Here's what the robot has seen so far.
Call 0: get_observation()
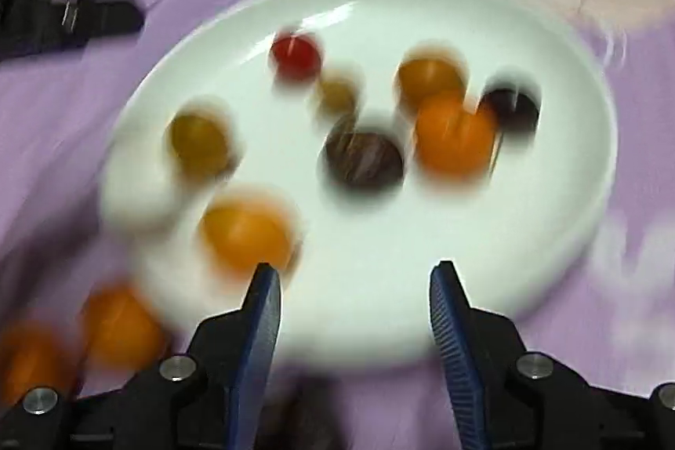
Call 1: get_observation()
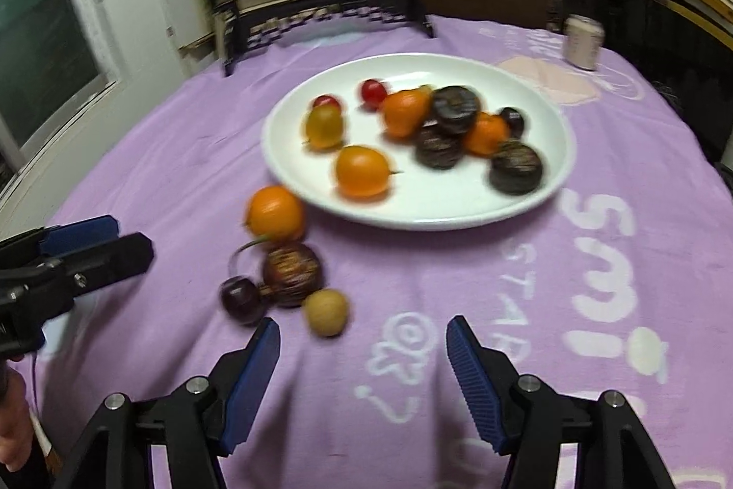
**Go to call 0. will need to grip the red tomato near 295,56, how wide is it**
3 centimeters.

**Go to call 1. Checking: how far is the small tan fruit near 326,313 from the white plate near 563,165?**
18 centimeters.

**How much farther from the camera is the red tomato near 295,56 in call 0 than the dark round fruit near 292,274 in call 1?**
10 centimeters.

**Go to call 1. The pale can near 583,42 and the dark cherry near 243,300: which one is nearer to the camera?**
The dark cherry.

